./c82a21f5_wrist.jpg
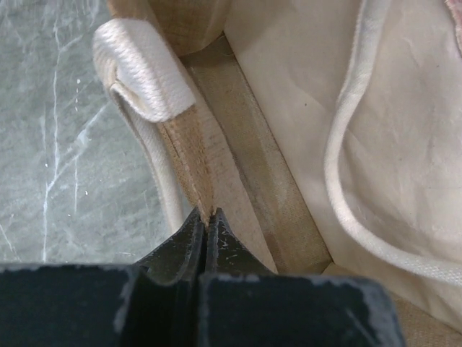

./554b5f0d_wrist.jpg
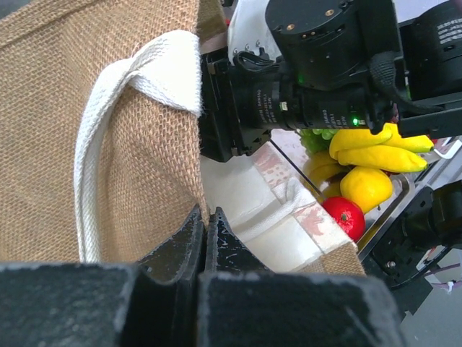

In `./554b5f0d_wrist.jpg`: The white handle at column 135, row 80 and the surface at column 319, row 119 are 15.3 cm apart.
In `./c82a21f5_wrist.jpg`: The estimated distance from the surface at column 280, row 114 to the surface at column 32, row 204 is 27.2 cm.
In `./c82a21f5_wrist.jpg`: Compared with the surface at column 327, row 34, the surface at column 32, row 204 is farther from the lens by 9.8 cm.
